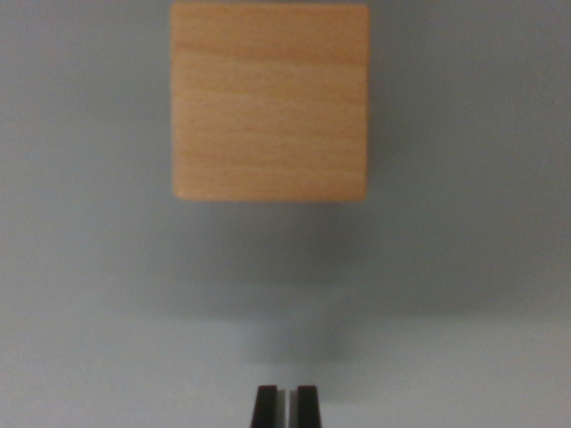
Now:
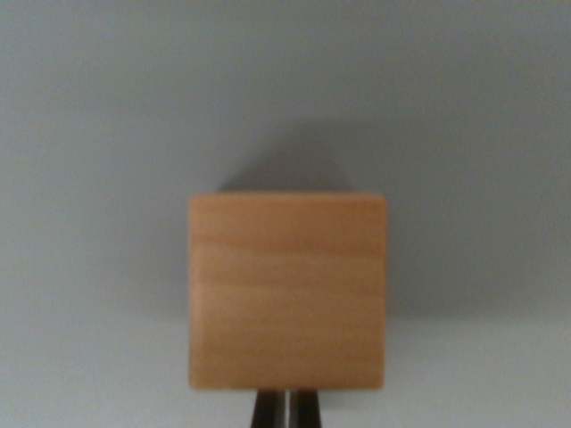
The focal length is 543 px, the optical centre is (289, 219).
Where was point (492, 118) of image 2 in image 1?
out of view
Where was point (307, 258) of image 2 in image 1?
[289, 64]
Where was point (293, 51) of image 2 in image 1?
out of view
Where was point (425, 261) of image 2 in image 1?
[410, 120]
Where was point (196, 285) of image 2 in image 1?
[178, 93]
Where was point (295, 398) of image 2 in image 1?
on the gripper
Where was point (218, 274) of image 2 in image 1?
[199, 81]
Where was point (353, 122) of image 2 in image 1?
out of view
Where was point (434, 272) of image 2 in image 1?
[419, 131]
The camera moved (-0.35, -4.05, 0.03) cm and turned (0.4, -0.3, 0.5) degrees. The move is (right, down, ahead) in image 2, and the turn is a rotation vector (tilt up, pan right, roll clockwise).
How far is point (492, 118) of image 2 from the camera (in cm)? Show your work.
In image 1: out of view, so can't triangulate
Depth by eye ~ 15.7 cm
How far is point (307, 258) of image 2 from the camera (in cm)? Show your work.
In image 1: (289, 64)
Lens distortion: small
Corrected for the turn = (289, 64) rotated by (-0.4, 0.3, -0.5) degrees = (291, 68)
Parallax in y = 68 - 258 = -190 px
Pixels from centre = 68 - 219 = -151 px
Depth = (focal length * move down - pixels from centre * move ahead) / parallax = (543 * (-4.05) - (-151) * 0.03) / (-190) = (-2199.15 - (-4.53)) / (-190) = -2194.62 / (-190) = 11.6 cm
